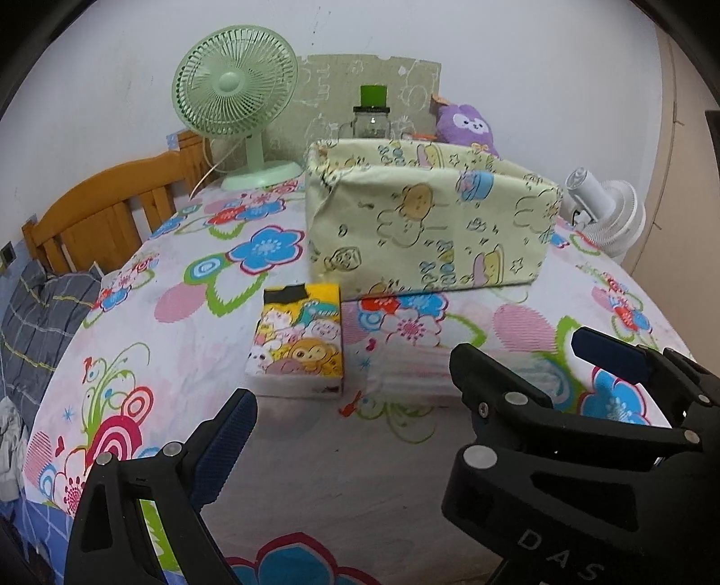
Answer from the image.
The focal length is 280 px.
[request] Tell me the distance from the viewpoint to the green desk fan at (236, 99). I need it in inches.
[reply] 12 in.
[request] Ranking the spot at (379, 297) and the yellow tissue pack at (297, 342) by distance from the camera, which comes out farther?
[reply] The spot at (379, 297).
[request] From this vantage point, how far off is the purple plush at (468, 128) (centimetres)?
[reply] 48 cm.
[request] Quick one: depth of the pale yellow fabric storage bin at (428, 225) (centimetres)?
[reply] 17 cm.
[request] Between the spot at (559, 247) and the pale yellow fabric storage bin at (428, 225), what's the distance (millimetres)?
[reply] 260 mm.
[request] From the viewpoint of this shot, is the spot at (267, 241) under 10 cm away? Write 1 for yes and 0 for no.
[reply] 0
